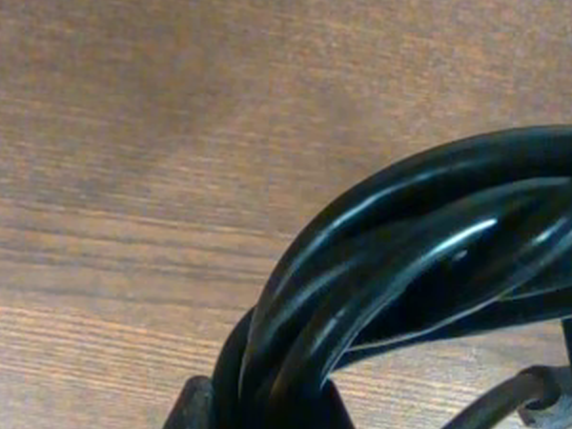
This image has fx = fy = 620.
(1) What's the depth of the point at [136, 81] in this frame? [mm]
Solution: 226 mm.
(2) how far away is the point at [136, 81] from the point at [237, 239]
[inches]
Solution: 2.7 in.
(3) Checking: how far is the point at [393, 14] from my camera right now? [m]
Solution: 0.234 m.
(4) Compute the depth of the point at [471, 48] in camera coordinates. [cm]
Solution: 23.7 cm.
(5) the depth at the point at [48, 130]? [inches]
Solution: 8.8 in.
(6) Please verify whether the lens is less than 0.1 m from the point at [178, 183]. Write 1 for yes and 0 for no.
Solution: 0
